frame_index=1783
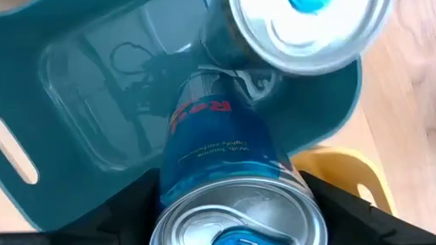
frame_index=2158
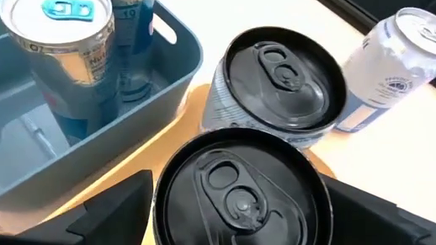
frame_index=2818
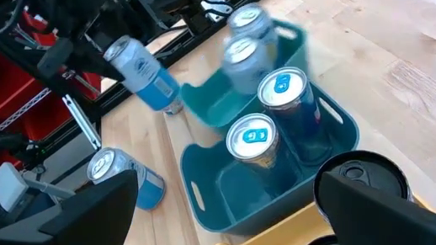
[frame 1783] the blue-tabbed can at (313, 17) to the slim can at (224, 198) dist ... 62mm
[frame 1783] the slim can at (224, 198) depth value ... 71mm
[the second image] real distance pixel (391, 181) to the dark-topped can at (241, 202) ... 286mm
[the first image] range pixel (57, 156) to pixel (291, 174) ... 177mm
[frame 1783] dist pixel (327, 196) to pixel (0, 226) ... 272mm
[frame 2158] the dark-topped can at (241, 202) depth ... 77mm
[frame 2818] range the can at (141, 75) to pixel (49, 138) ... 556mm
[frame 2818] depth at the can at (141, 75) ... 404mm
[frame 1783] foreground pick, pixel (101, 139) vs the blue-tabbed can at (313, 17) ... The blue-tabbed can at (313, 17)
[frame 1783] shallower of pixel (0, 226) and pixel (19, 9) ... Pixel (19, 9)
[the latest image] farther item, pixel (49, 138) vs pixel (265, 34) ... Pixel (49, 138)
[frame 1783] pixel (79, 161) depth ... 208mm
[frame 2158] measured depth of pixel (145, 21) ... 202mm
